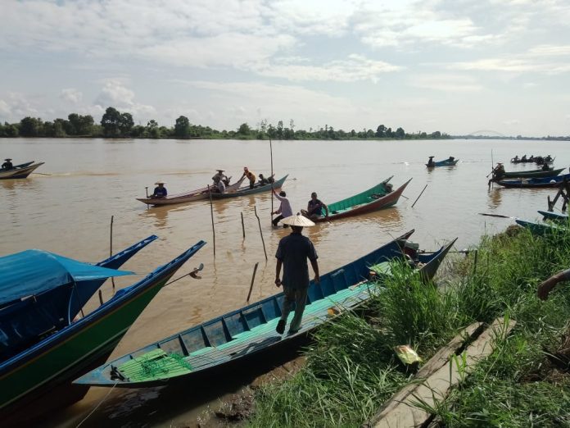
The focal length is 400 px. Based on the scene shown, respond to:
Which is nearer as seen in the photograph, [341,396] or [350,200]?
[341,396]

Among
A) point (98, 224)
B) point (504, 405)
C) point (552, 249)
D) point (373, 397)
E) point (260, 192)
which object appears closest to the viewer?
point (504, 405)

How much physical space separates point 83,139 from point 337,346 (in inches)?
2953

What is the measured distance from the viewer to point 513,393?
9.68 feet

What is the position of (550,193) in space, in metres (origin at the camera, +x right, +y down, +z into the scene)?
(14.19, -1.12, 21.41)

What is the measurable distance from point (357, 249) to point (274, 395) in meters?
7.45

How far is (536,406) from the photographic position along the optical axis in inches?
109

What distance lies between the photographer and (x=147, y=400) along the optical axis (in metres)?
4.80

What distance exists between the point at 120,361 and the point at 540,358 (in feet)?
14.0

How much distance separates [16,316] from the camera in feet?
14.9

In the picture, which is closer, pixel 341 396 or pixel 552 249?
pixel 341 396

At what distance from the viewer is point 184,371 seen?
4.50 meters

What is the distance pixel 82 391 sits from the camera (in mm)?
4773

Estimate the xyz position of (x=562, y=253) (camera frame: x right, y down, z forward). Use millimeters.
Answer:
(3744, 536, 5414)

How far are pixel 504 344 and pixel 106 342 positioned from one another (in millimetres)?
4320

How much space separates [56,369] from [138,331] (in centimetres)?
211

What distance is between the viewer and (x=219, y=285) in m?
8.34

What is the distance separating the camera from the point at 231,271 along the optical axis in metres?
9.23

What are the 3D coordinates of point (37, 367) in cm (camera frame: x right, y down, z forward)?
(-260, 161, 421)

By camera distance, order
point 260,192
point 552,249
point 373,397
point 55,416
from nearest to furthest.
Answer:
point 373,397, point 55,416, point 552,249, point 260,192

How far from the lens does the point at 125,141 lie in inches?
2677

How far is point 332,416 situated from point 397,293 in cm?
162

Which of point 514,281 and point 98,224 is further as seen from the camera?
point 98,224
